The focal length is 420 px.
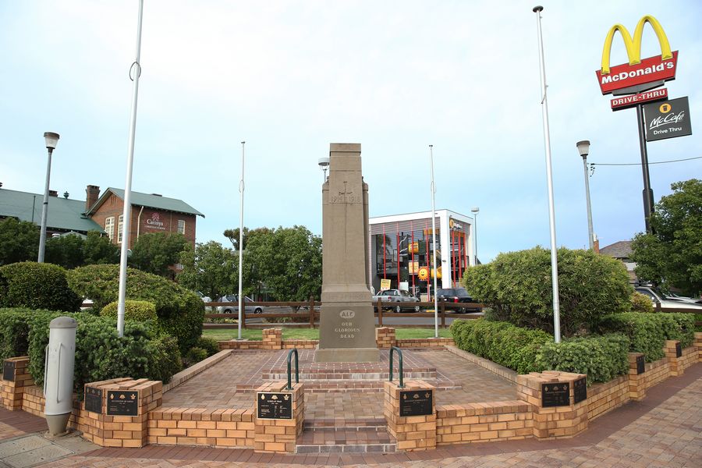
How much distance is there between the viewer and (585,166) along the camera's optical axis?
557 inches

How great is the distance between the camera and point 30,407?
619cm

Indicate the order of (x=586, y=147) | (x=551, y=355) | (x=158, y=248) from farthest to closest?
(x=158, y=248) > (x=586, y=147) > (x=551, y=355)

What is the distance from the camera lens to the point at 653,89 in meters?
21.5

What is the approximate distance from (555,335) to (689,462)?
239cm

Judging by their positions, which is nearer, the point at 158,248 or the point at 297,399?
the point at 297,399

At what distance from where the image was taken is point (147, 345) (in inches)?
246

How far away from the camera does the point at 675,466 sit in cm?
443

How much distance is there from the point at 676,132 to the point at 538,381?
73.6 ft

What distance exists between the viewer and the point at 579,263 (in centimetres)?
780

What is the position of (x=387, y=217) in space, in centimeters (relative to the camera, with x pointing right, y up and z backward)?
(384, 177, -4416)

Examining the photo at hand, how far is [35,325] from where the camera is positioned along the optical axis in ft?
20.2

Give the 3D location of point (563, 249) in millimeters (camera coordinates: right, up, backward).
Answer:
(4207, -317, -8266)

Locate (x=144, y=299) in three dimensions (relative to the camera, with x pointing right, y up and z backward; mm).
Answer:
(-4393, -1387, -8891)

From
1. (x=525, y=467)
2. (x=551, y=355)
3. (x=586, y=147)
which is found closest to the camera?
(x=525, y=467)

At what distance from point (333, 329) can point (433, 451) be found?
3972mm

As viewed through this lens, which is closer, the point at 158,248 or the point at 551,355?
the point at 551,355

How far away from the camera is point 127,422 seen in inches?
194

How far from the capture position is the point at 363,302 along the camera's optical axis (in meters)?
8.59

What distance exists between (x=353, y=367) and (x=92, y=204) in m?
45.5

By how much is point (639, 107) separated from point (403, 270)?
26.3 m

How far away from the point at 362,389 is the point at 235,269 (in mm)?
17552
